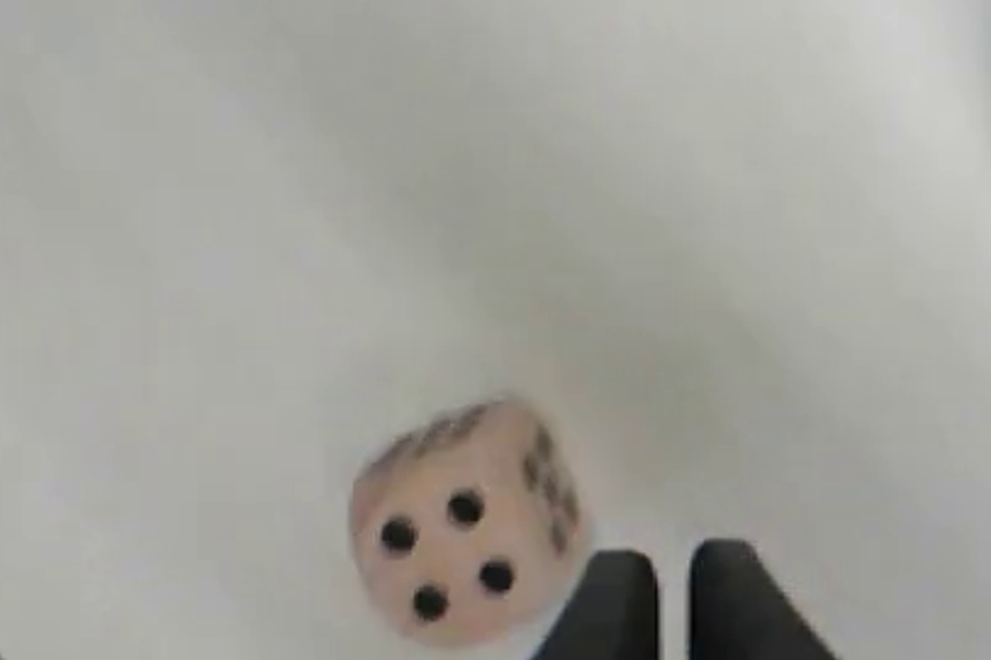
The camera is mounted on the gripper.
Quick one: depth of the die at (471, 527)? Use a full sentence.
In this image, the depth of the die at (471, 527) is roughly 18.0 cm.
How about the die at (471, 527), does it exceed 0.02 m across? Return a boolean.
true
